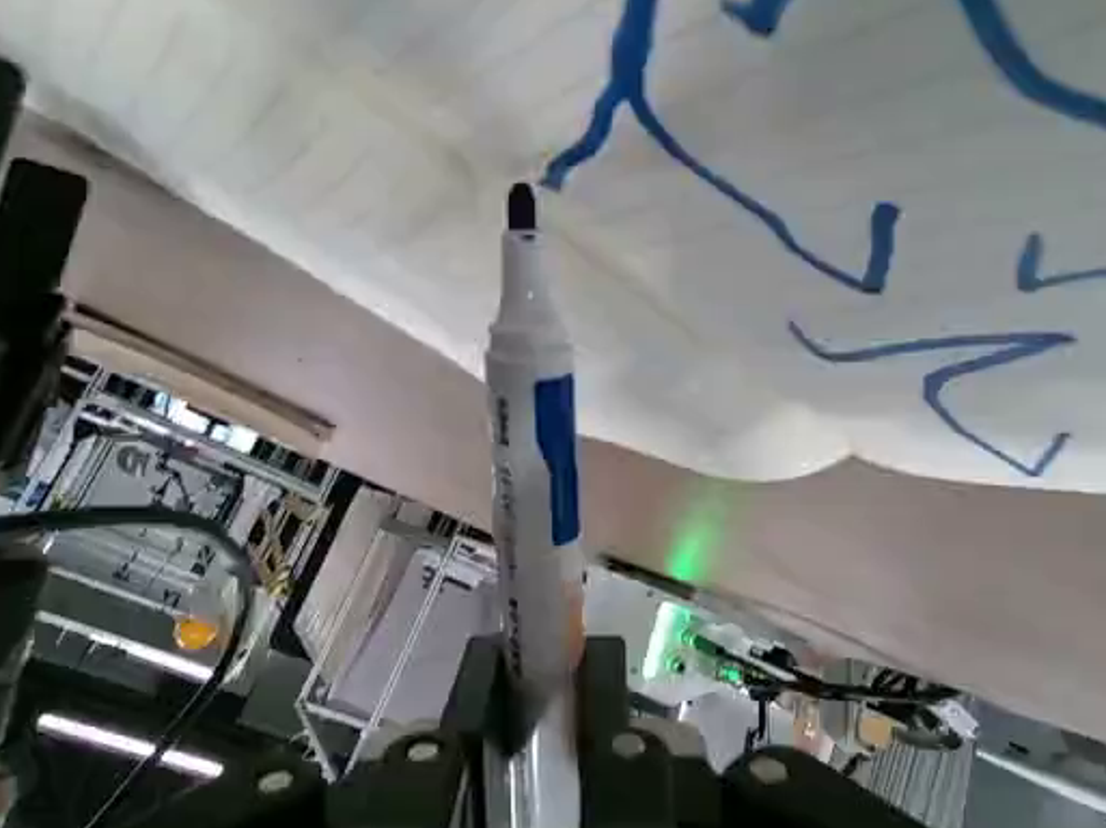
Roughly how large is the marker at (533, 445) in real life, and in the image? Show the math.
Physical size ≈ 8.3 cm
Edges: (520, 184), (547, 705)
Apparent size = √((547 - 520)² + (705 - 184)²) = 522 px
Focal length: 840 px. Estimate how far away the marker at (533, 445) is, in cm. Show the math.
Depth = focal length × physical size / apparent size = 840 × 8.3 / 522 = 13.4 cm
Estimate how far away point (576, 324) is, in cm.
18.9
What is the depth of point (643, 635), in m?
0.827
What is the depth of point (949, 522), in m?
0.258
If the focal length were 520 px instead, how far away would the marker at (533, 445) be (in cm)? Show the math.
Depth = focal length × physical size / apparent size = 520 × 8.3 / 522 = 8.3 cm
